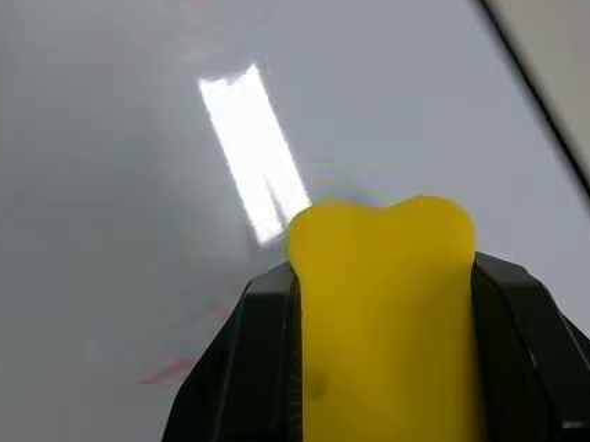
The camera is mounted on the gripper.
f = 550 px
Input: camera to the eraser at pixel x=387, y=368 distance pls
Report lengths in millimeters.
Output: About 82 mm
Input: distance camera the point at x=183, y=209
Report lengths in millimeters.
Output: About 129 mm
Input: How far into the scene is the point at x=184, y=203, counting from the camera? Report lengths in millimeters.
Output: About 129 mm
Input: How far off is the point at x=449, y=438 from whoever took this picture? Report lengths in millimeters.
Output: About 77 mm
